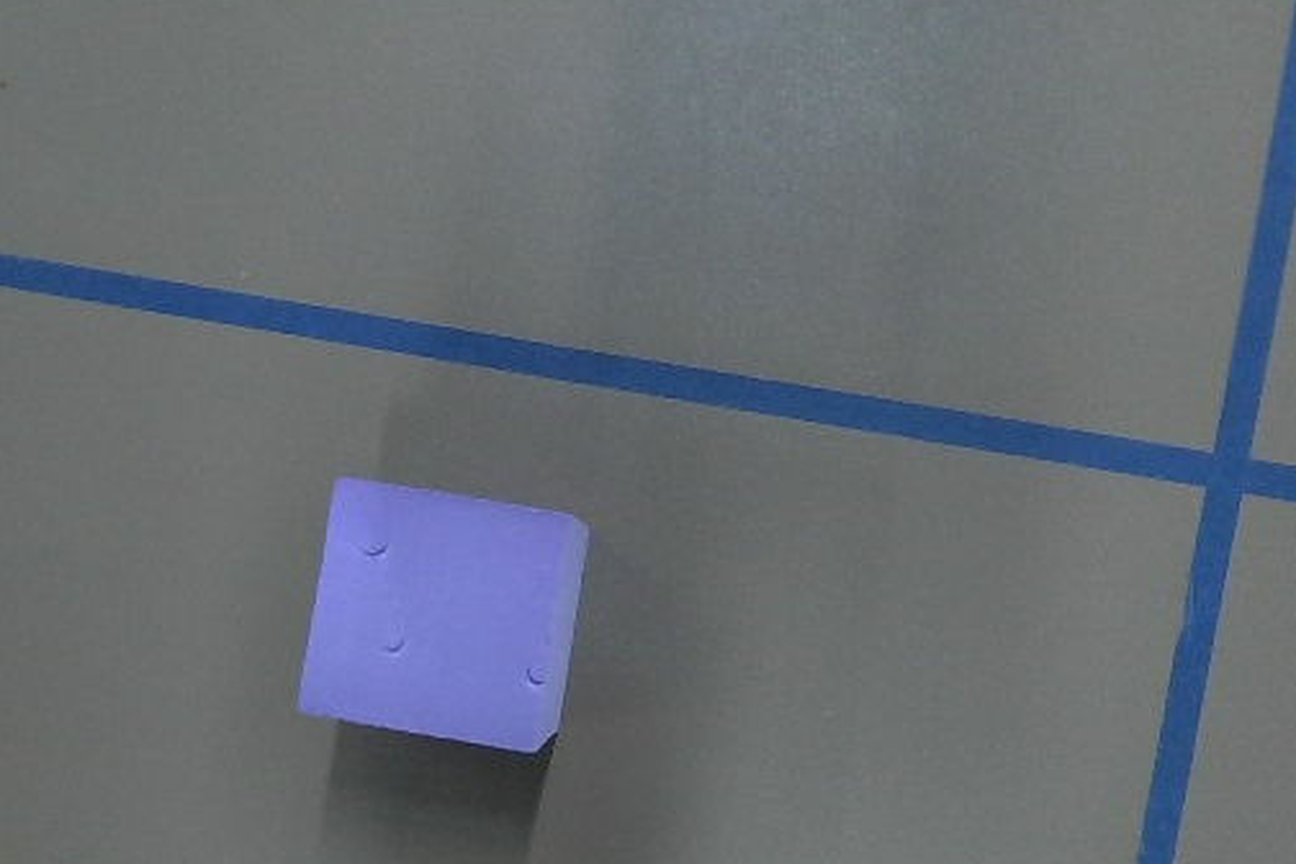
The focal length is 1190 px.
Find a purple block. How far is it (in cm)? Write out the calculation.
Location: (446, 590)
Endpoints: (425, 735), (464, 496)
Size in the image = √((464 - 425)² + (735 - 496)²) = 242 px
Real size ≈ 6.0 cm
Depth = focal length × real size / size in the image = 1190 × 6.0 / 242 = 29.5 cm
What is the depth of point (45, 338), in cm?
36.7
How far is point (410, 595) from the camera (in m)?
0.295
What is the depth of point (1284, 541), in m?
0.334
